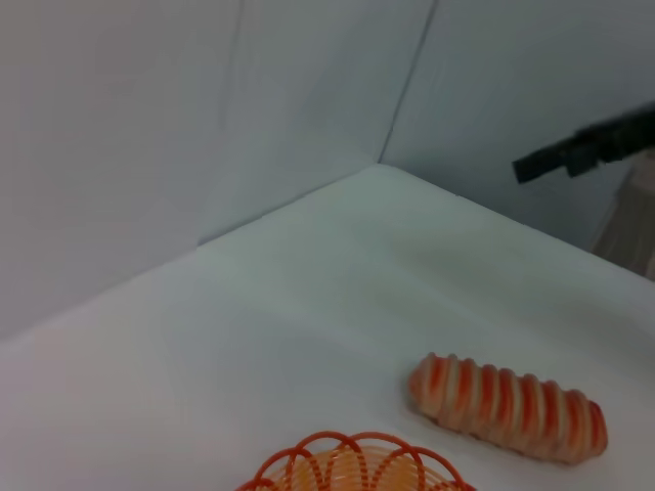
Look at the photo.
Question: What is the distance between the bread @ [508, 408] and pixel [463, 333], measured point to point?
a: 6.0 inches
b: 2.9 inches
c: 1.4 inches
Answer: a

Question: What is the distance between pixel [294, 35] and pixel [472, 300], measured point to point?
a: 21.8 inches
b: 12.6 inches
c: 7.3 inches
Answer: b

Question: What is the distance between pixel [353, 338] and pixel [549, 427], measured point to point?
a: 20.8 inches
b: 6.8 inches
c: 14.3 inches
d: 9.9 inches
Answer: b

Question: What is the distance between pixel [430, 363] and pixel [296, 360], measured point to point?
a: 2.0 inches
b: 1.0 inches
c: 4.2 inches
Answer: c

